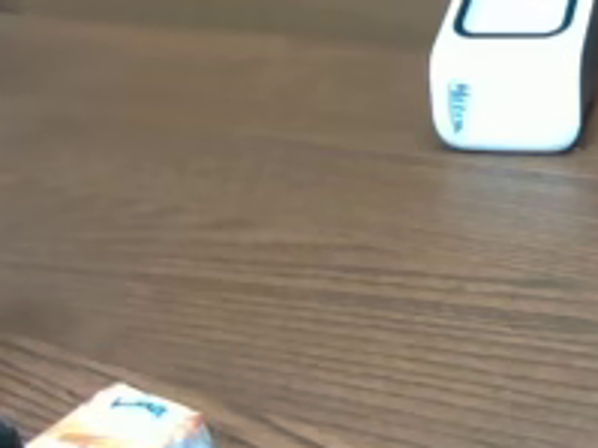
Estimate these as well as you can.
From where the camera stands, is pixel [67, 425] or pixel [49, 254] closer? Reply in plain English.
Pixel [67, 425] is nearer the lens.

Distance of pixel [31, 55] from the lens in centimeters? No need to be exact. Reply in plain English.
That's 89 centimeters.

How big is the depth gap between pixel [127, 163] and pixel [542, 1] in centimeters? No need to be exact. Reply in plain English.
by 9 centimeters

Nearer to camera: pixel [374, 85], or pixel [500, 100]? Reply in plain English.
Pixel [500, 100] is nearer.

how far pixel [67, 425] from pixel [374, 85]
In centimeters, please. No need to be exact. Reply in plain English.
My estimate is 37 centimeters.

Can you measure pixel [127, 163] to pixel [49, 254] in centimeters? No need to be exact. Reply in plain English.
Roughly 10 centimeters.

